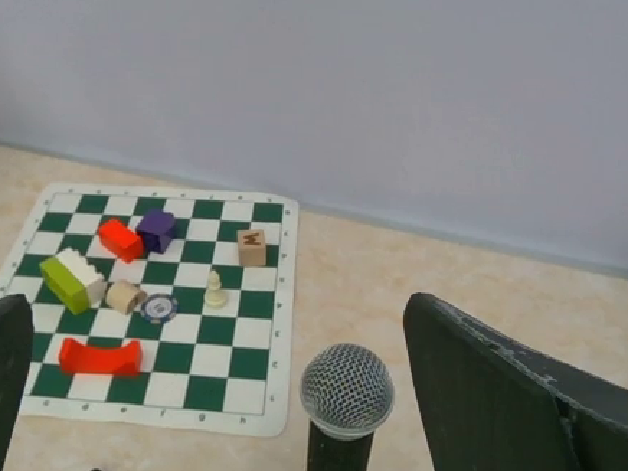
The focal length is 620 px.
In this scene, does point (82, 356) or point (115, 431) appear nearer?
point (115, 431)

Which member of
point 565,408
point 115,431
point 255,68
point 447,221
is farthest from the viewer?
point 447,221

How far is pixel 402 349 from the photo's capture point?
0.635m

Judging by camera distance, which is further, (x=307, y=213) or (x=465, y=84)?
(x=307, y=213)

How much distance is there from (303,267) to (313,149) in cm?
14.6

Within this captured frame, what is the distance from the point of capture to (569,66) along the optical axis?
0.614 metres

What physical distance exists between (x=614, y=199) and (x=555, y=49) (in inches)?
7.27

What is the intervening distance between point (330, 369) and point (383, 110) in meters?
0.408

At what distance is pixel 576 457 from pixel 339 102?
0.641m

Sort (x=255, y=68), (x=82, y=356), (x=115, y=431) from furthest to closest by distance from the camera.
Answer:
(x=255, y=68), (x=82, y=356), (x=115, y=431)

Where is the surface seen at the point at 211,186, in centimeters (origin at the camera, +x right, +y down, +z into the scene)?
(-13.7, -6.5, 81.5)

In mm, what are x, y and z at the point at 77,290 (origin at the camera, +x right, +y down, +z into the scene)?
(-245, 57, 621)

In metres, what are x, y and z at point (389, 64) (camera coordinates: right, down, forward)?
(0.076, -0.177, 0.654)

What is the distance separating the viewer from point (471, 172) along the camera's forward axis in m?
0.716

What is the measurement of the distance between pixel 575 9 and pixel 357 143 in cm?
25.4

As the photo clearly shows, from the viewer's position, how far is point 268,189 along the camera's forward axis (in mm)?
809

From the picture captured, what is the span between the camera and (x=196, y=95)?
29.21 inches

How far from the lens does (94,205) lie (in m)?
0.764

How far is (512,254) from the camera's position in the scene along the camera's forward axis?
75.8 cm

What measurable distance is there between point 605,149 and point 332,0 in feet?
1.022

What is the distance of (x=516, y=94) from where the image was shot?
645mm

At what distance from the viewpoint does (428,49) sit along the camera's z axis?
0.634 metres

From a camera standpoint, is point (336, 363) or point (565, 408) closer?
point (565, 408)
